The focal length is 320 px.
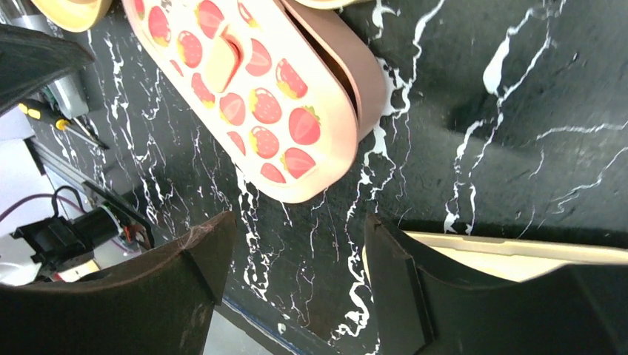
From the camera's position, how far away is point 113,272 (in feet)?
0.256

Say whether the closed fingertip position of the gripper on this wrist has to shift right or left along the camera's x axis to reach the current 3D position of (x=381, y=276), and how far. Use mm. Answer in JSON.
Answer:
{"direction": "right", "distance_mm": 30}

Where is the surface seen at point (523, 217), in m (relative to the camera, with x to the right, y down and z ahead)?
(0.123, 0.022, 0.187)

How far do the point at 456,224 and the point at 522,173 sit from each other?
0.177 feet

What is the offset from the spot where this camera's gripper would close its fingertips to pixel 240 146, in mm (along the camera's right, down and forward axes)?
(-41, -40, 61)

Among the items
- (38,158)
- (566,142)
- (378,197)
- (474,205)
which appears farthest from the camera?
(38,158)

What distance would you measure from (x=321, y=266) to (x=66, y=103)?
0.401 metres

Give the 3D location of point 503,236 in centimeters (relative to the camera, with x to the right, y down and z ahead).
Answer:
(11.9, 3.5, 20.0)

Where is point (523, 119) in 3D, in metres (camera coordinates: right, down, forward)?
(0.108, -0.032, 0.165)

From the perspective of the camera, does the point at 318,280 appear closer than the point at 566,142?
No

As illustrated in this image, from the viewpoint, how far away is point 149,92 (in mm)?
344

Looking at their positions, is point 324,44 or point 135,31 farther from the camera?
point 135,31

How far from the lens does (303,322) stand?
0.392 m

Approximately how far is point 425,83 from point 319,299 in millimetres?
252

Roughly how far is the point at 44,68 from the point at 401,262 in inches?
7.88

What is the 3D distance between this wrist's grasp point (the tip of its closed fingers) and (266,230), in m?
0.199

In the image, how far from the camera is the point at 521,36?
150 millimetres

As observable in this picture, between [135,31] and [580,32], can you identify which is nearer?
[580,32]

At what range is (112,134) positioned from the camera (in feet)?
1.456

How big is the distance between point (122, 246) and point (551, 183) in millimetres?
717

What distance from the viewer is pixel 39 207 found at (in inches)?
29.51

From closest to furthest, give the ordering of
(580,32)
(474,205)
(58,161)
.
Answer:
1. (580,32)
2. (474,205)
3. (58,161)

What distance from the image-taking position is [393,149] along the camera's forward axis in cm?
21.5

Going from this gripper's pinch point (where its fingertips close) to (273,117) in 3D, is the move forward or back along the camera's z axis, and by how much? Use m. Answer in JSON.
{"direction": "forward", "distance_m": 0.035}

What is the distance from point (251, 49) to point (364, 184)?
0.407 ft

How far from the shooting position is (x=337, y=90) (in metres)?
0.155

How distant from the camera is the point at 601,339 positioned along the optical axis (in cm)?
3.1
